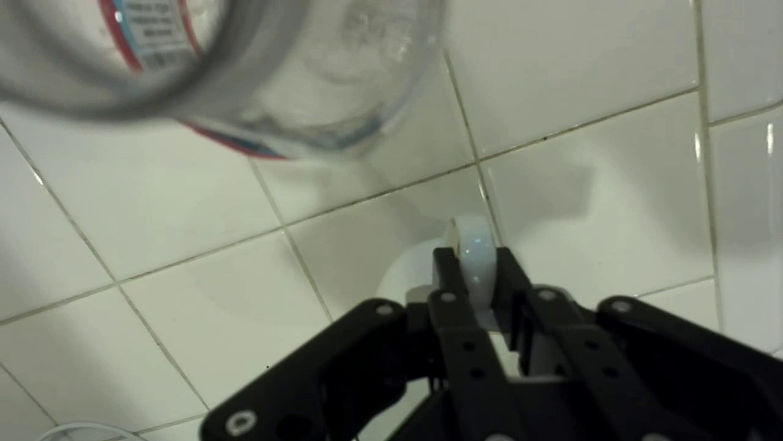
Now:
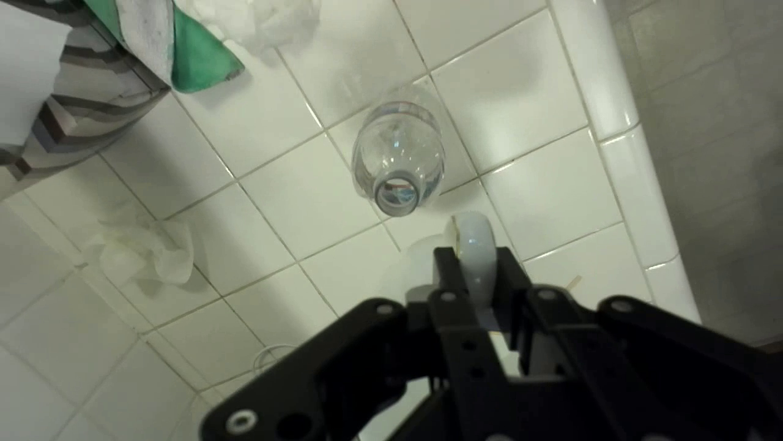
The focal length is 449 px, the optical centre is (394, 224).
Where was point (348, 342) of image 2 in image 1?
on the gripper
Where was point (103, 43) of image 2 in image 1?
out of view
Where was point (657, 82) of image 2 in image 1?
hidden
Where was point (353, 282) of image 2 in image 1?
[223, 329]
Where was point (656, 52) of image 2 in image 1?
hidden
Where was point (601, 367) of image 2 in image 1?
on the gripper
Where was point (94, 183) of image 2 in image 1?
out of view
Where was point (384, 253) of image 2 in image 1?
[283, 285]
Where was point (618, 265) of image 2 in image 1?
hidden
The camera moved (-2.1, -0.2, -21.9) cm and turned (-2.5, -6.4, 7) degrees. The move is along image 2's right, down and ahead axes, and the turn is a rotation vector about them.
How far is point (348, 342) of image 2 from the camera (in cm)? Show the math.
Match in image 1: it moves with the camera, so can't triangulate
Depth: about 10.6 cm
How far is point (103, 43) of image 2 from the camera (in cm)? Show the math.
Match in image 1: out of view, so can't triangulate
Depth: about 37.5 cm
